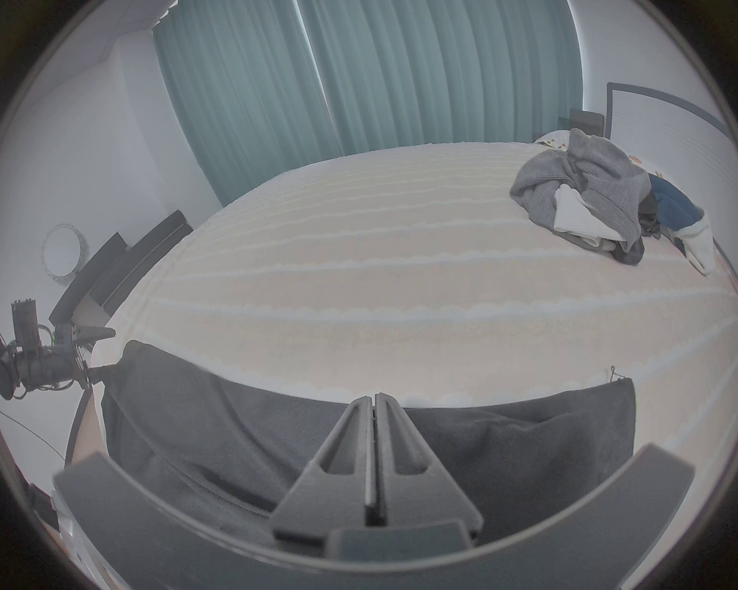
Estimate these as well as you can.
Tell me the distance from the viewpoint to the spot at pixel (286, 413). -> roughly 127 mm
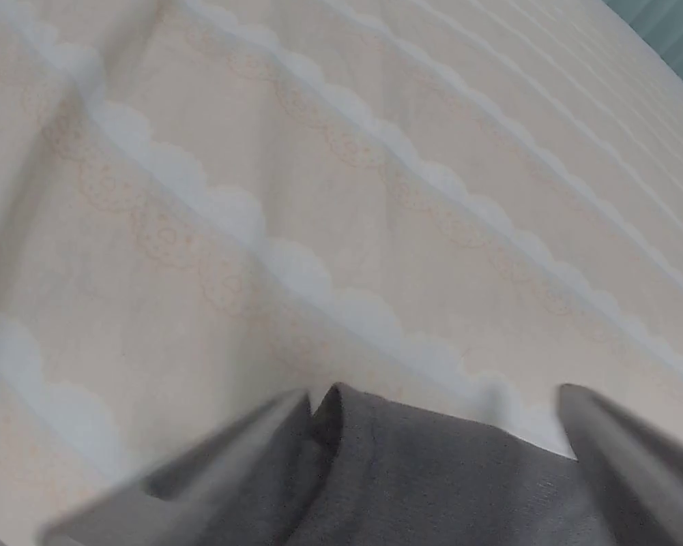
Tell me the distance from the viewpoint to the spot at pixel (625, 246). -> roughly 182 mm
